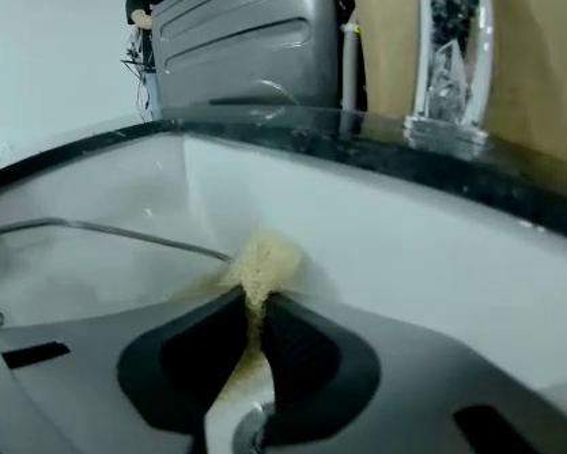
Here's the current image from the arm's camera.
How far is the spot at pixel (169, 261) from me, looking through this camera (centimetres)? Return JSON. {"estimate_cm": 16.9}
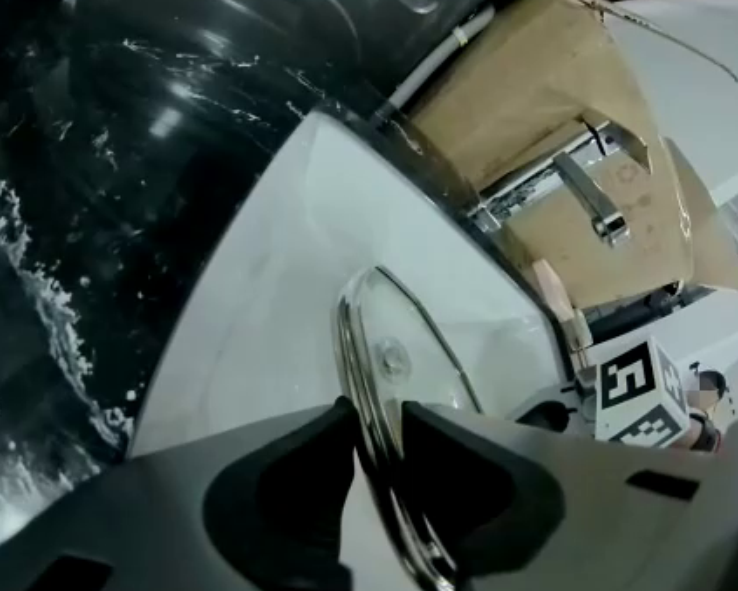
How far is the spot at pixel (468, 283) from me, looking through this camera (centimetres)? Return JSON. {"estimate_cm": 31.6}
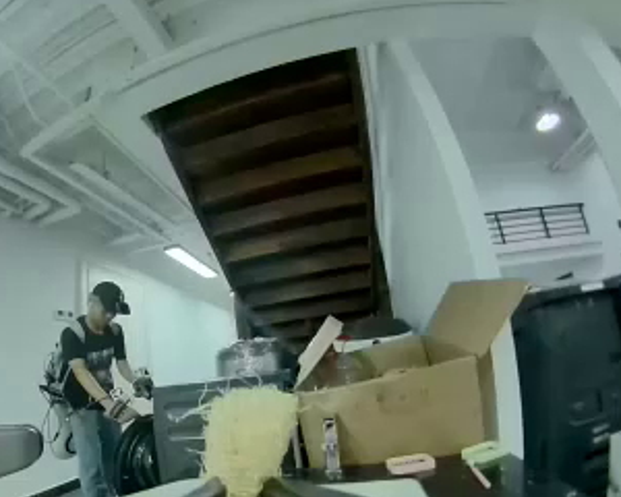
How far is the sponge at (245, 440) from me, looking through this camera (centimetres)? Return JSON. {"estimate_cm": 9.1}
